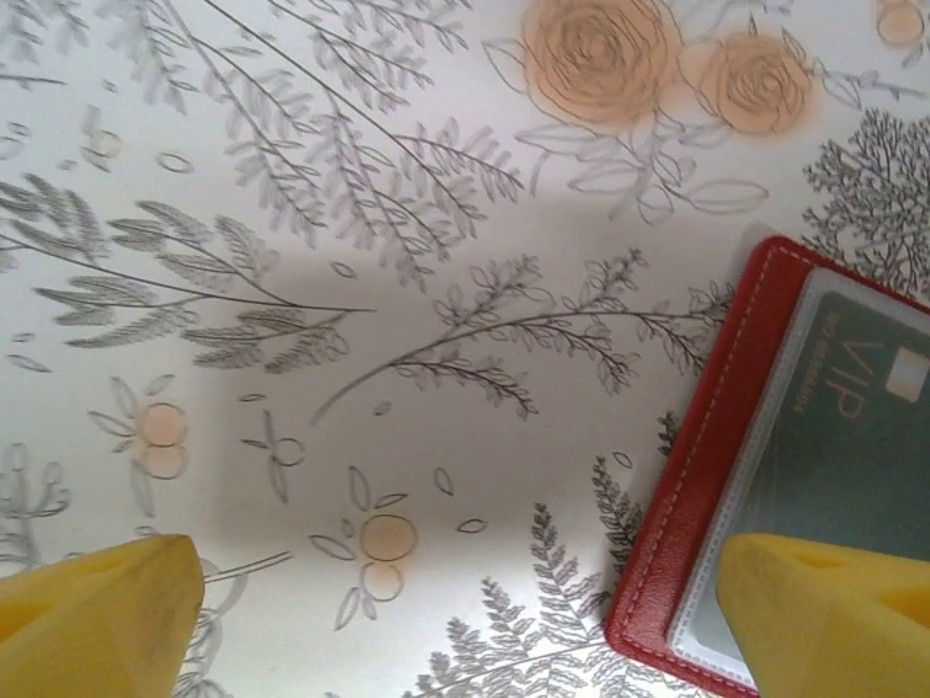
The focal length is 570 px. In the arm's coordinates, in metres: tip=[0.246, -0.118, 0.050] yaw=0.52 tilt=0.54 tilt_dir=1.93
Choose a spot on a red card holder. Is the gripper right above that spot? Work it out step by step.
Red card holder: at (741, 362)
Going straight down, the gripper lands at: (464, 511)
Gap right in the picture ≈ 0.065 m
Gap up in the picture ≈ 0.033 m
Picture right, in the arm's axes = (cos(yaw), sin(yaw)) = (cos(0.52), sin(0.52)) = (0.868, 0.497)
Picture up, in the arm's axes = (-sin(yaw), cos(yaw)) = (-0.497, 0.868)
Move = gap right · picture right + gap up · picture up = 0.065 · (0.868, 0.497) + 0.033 · (-0.497, 0.868) = (0.040, 0.061) m
New position = tip + move = (0.246, -0.118) + (0.040, 0.061) = (0.286, -0.057) m
Length of the move = √(0.040² + 0.061²) = 0.073 m
Lined up (within 0.02 m)? 0.073 ≥ 0.02, so no
